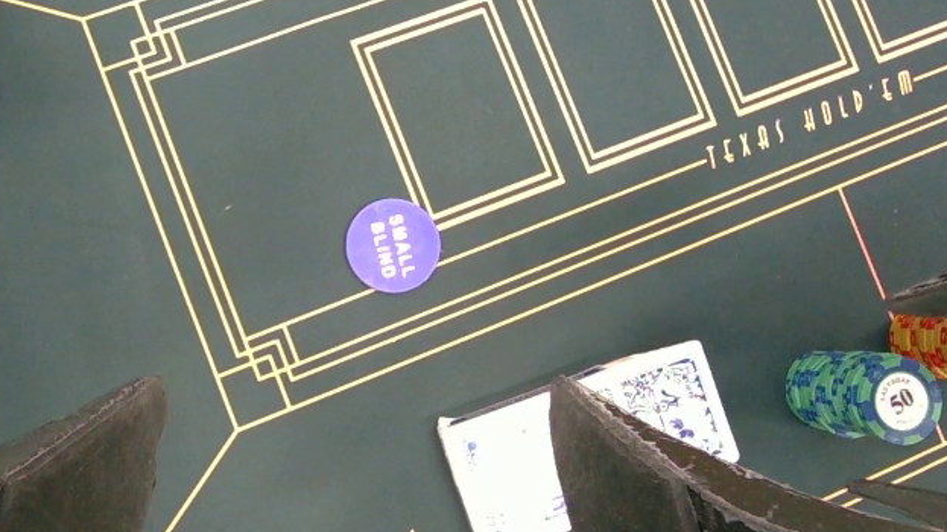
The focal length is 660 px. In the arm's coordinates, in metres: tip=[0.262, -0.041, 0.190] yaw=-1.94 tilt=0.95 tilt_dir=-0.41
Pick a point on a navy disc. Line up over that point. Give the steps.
Navy disc: at (391, 243)
Spot straight below the gripper: (349, 370)
Offset right in the picture ≈ 0.019 m
Offset up in the picture ≈ 0.063 m
Picture right, in the arm's axes = (cos(yaw), sin(yaw)) = (cos(-1.94), sin(-1.94)) = (-0.361, -0.933)
Picture up, in the arm's axes = (-sin(yaw), cos(yaw)) = (0.933, -0.361)
Move = offset right × picture right + offset up × picture up = 0.019 × (-0.361, -0.933) + 0.063 × (0.933, -0.361) = (0.052, -0.040) m
New position = tip + move = (0.262, -0.041) + (0.052, -0.040) = (0.314, -0.081) m
Distance to move = √(0.052² + (-0.040)²) = 0.066 m
Lined up to begin with (within 0.02 m)? 0.066 ≥ 0.02, so no
